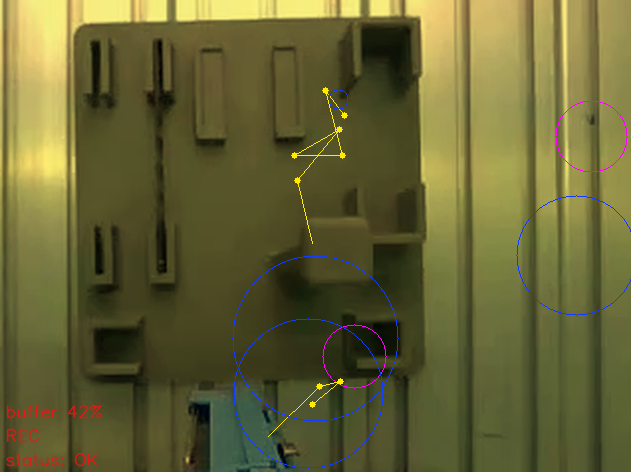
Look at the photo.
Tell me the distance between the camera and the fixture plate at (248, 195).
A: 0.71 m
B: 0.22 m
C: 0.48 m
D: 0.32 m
C: 0.48 m
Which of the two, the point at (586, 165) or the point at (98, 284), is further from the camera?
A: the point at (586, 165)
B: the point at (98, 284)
A: the point at (586, 165)
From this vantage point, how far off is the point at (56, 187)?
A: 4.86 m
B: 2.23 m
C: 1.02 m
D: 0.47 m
D: 0.47 m
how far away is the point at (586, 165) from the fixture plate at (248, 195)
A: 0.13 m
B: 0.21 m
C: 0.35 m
B: 0.21 m
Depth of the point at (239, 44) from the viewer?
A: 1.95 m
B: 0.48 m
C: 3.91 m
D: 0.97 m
B: 0.48 m
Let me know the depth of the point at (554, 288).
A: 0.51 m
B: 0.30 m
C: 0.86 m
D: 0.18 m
A: 0.51 m
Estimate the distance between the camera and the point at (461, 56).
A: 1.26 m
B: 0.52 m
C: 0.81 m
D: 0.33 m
B: 0.52 m
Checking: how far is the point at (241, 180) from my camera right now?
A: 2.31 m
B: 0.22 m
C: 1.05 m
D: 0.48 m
D: 0.48 m
